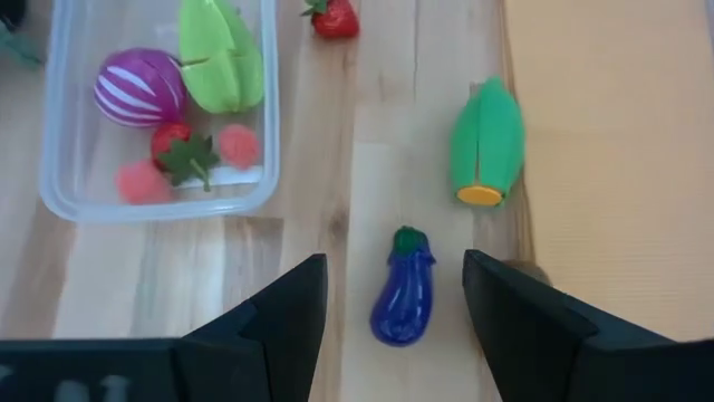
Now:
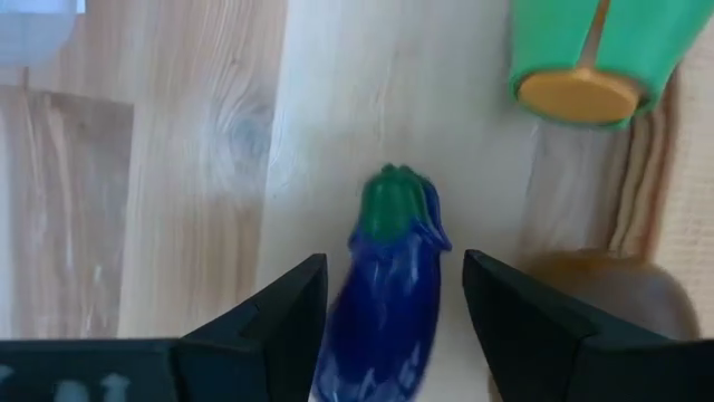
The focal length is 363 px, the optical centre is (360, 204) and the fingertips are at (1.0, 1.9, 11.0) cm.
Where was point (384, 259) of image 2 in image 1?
[405, 267]
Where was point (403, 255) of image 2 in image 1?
[412, 264]
